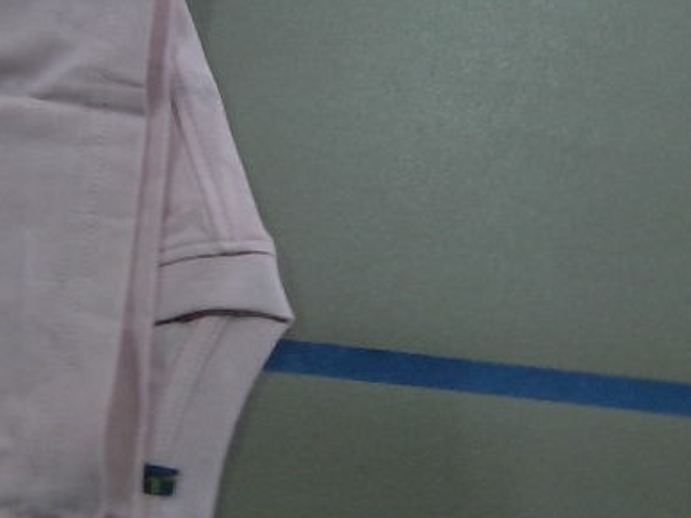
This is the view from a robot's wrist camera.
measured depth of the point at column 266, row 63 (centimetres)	26.8
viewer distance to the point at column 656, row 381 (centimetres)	25.3
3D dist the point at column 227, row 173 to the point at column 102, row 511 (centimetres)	10.5
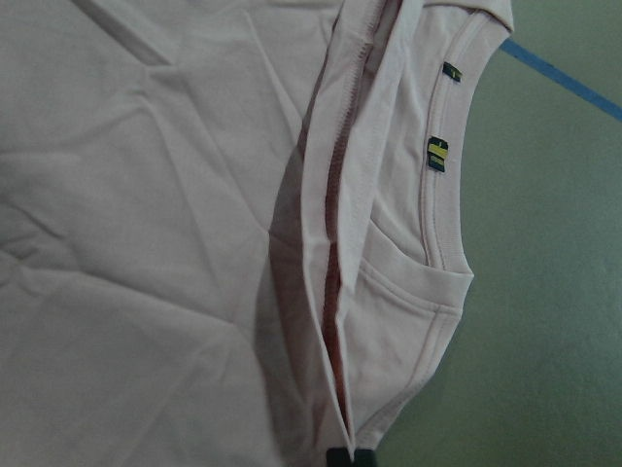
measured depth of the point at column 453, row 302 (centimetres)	22.3
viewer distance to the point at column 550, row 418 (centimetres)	23.9
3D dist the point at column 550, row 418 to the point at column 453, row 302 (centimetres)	8.8
